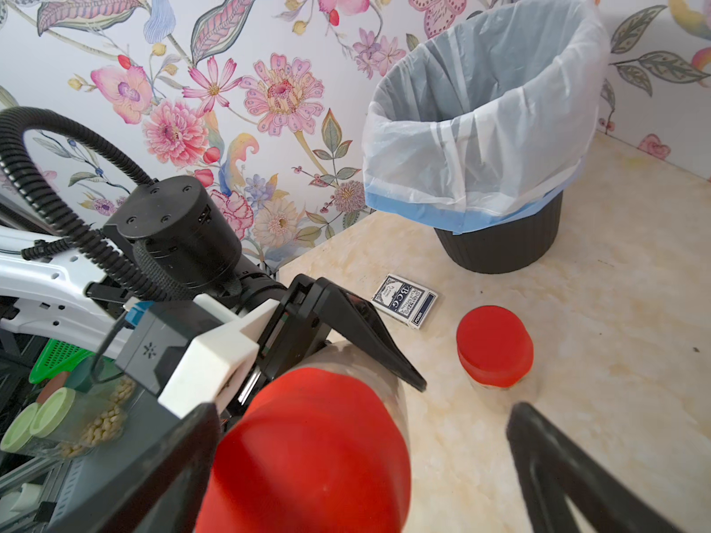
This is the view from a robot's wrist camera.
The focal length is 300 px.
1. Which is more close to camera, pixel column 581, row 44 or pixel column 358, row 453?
Pretty sure it's pixel column 358, row 453.
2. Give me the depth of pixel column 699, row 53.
0.335 m, roughly.
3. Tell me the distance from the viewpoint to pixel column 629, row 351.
I'd estimate 0.336 m.
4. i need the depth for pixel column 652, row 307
The depth is 0.348 m.
